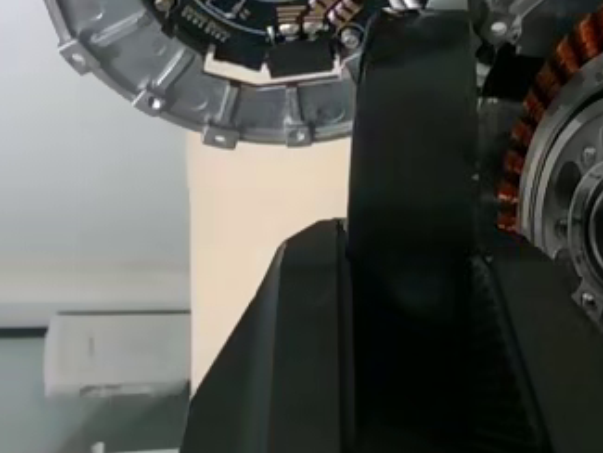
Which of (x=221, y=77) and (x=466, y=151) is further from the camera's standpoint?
(x=221, y=77)

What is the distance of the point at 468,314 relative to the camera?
82 mm

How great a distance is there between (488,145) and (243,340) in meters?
0.096

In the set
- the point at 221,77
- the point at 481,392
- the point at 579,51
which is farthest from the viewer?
the point at 221,77

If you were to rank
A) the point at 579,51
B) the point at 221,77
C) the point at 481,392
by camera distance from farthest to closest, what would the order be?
1. the point at 221,77
2. the point at 579,51
3. the point at 481,392

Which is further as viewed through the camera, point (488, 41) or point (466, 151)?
point (488, 41)

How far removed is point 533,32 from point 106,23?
0.083m

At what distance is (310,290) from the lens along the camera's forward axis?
74 millimetres

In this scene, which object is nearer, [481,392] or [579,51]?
[481,392]

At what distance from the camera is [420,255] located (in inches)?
3.27

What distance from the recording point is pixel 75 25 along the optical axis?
0.142 m

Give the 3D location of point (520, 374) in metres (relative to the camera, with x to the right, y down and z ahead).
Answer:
(0.019, 0.013, 0.066)

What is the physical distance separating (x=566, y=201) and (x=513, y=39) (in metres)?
0.033

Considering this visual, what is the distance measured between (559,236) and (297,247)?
6.7 centimetres

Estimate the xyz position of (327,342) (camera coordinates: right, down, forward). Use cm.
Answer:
(0.2, 1.0, 6.9)

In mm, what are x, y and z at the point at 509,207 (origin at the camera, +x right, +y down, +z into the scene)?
(43, -4, 150)

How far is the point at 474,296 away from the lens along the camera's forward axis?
81 millimetres

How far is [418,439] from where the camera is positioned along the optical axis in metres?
0.081

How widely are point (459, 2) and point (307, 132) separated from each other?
1.70 inches

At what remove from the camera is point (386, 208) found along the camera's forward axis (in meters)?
0.084

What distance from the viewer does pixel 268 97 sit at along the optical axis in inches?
6.09

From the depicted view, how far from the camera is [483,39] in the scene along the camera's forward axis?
140mm
